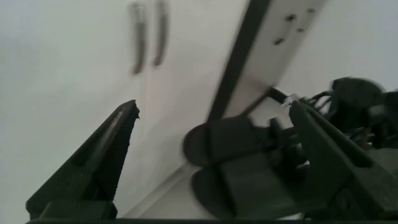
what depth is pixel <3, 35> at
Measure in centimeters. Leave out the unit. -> 17.8
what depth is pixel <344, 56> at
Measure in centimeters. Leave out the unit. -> 89.6
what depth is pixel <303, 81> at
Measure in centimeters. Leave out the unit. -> 106.6
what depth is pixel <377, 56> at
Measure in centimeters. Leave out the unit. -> 81.9
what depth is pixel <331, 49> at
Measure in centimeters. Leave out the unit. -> 92.1
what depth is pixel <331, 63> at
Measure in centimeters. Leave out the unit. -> 94.2
